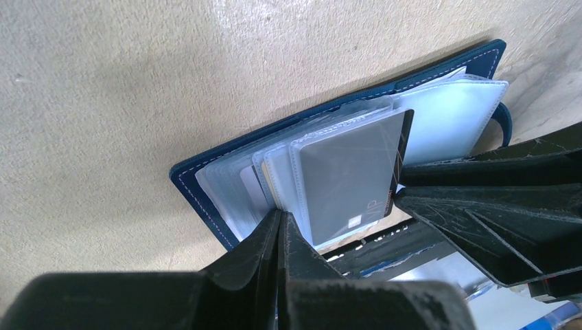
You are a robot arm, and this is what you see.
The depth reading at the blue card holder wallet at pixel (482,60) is fourteen centimetres.
